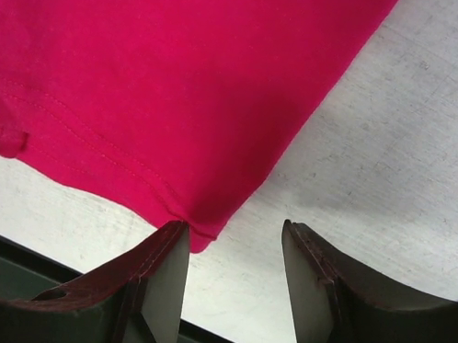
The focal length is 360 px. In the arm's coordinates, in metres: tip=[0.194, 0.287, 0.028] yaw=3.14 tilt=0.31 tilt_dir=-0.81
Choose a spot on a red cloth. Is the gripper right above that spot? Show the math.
Red cloth: pixel (153, 83)
Going straight down, the gripper lands at: (238, 197)
Offset right in the picture ≈ -0.034 m
Offset up in the picture ≈ 0.050 m
Picture right, in the arm's axes = (cos(yaw), sin(yaw)) = (cos(3.14), sin(3.14)) = (-1.000, 0.002)
Picture up, in the arm's axes = (-sin(yaw), cos(yaw)) = (-0.002, -1.000)
Move = offset right * picture right + offset up * picture up = -0.034 * (-1.000, 0.002) + 0.050 * (-0.002, -1.000) = (0.034, -0.050) m
New position = tip + move = (0.194, 0.287) + (0.034, -0.050) = (0.228, 0.237) m
Distance to move = sqrt(0.034^2 + (-0.050)^2) = 0.060 m
Lined up (within 0.02 m)? 0.060 >= 0.02, so no
